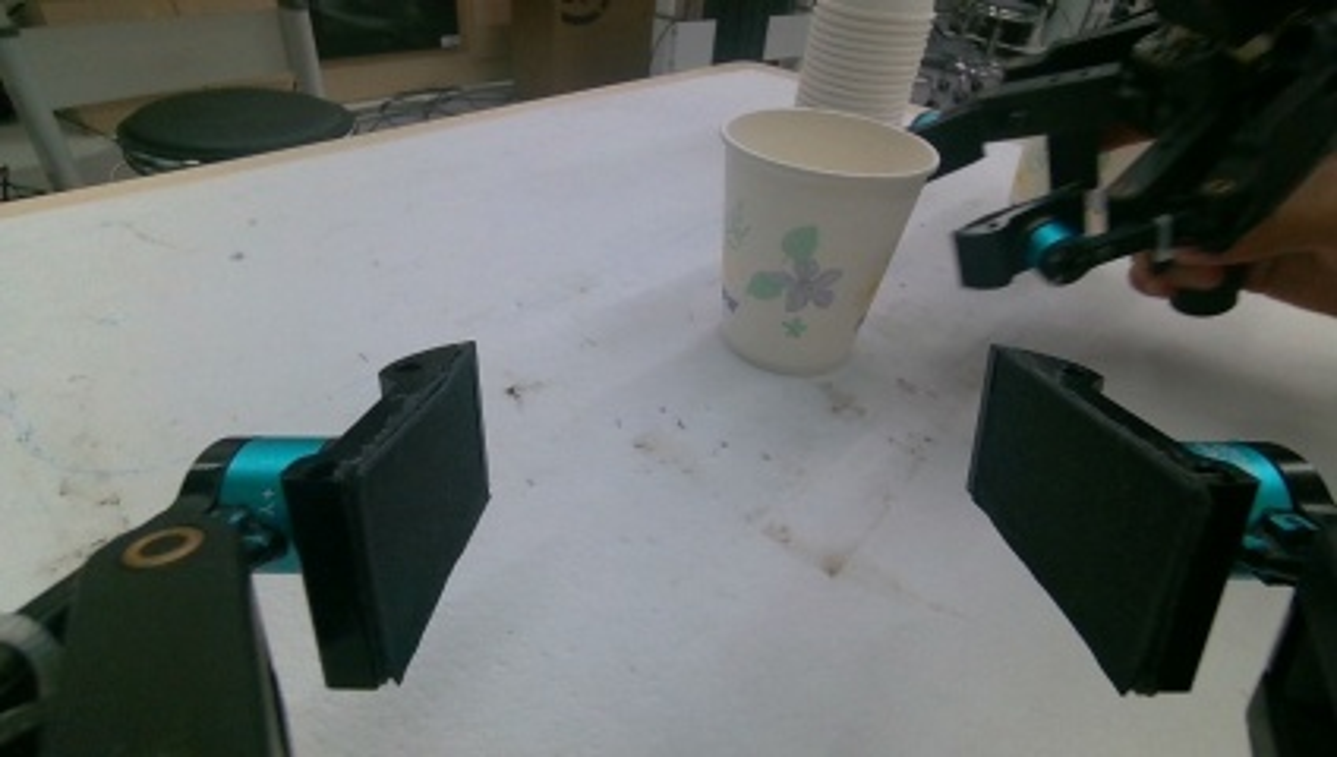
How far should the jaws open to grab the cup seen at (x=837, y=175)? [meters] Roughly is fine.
0.06 meters
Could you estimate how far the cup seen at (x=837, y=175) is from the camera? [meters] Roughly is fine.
0.20 meters
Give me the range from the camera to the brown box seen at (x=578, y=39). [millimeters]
2435 millimeters
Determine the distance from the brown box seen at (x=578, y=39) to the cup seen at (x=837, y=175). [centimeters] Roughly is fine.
254 centimeters
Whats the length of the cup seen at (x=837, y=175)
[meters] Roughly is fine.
0.10 meters
